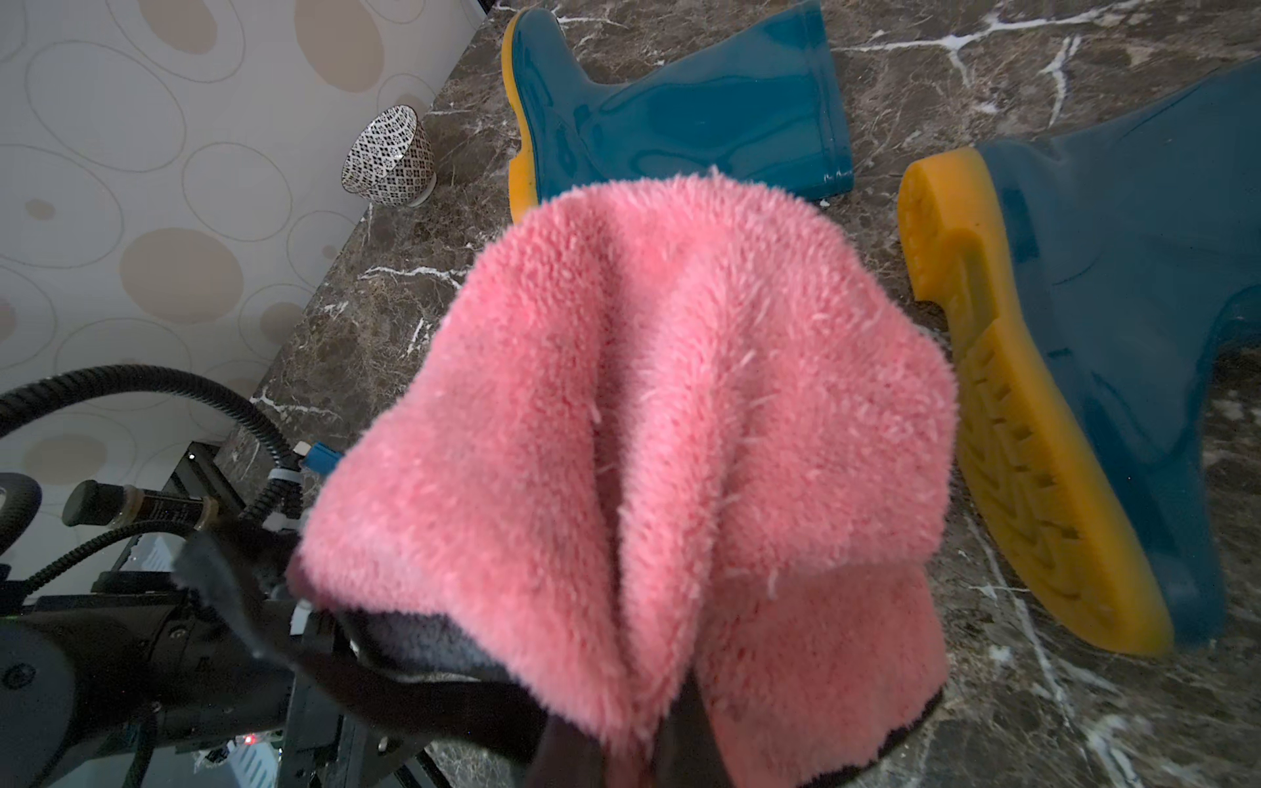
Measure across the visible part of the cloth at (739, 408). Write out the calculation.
Physical span ≈ 8.8 cm
Edges: (555, 713), (844, 236)
Span in pixels = √((844 - 555)² + (713 - 236)²) = 558 px
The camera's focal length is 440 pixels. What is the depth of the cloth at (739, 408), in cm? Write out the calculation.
Distance from the camera = focal length × physical span / span in pixels = 440 × 8.8 / 558 = 6.9 cm
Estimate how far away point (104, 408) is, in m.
0.503
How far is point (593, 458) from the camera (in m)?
0.077
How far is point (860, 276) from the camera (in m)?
0.082
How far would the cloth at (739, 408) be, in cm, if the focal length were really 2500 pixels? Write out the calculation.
Distance from the camera = focal length × physical span / span in pixels = 2500 × 8.8 / 558 = 39.4 cm
